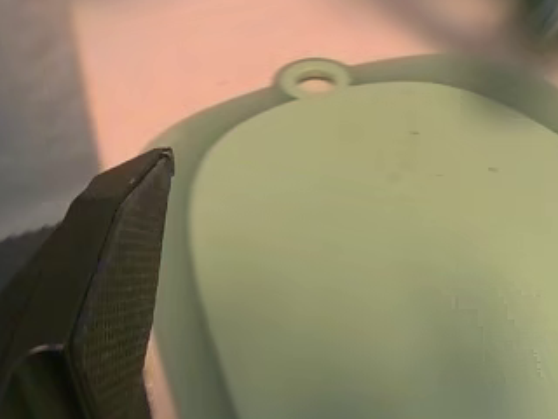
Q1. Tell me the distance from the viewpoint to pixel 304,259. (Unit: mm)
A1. Judging by eye, pixel 304,259 is 246 millimetres from the camera.

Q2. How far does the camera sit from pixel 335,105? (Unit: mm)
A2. Measured from the camera, pixel 335,105 is 307 millimetres away.

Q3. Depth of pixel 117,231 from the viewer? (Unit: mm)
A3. The camera sees pixel 117,231 at a depth of 100 millimetres.

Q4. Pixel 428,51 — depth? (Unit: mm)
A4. Looking through the camera, pixel 428,51 is about 343 millimetres away.

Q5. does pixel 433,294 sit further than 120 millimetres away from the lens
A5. yes

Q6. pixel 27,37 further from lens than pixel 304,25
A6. yes

